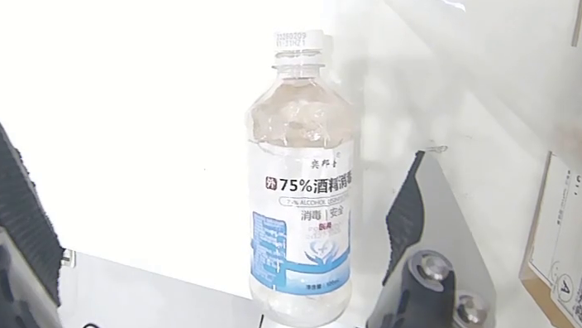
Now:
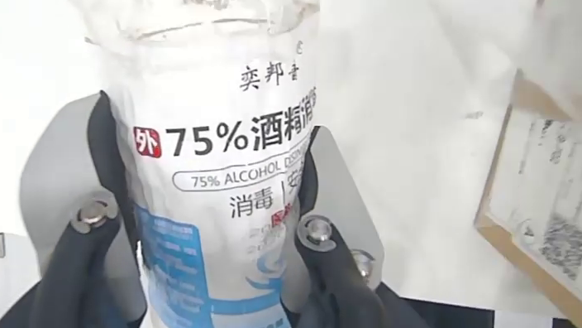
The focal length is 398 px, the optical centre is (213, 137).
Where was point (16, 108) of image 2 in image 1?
[35, 134]
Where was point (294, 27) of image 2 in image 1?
moved
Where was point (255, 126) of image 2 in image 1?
moved
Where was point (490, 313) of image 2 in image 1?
out of view
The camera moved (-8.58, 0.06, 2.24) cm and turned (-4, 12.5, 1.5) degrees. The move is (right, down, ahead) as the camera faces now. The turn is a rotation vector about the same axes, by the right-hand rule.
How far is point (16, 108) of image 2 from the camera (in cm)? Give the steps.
Match in image 1: (35, 134)
Lens distortion: small
With the camera's turn undone = (35, 134) rotated by (4, -12.5, -1.5) degrees = (-84, 110)
Parallax in x = -84 - 16 = -100 px
Pixels from centre = -84 - 213 = -297 px
Depth = (focal length × move right - pixels from centre × move ahead) / parallax = (398 × (-8.58) - (-297) × 2.24) / (-100) = (-3414.84 - (-665.28)) / (-100) = -2749.56 / (-100) = 27.5 cm
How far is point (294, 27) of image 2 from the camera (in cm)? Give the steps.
Match in image 1: it moved, so can't triangulate
Depth by eye ≈ 9.0 cm
